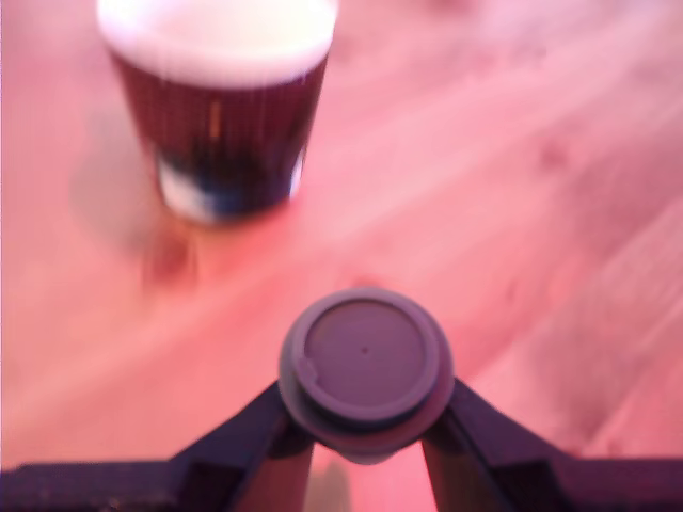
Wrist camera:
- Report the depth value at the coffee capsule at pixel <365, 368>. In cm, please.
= 9.3
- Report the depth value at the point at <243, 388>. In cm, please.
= 17.6
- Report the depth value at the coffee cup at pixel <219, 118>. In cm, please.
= 16.5
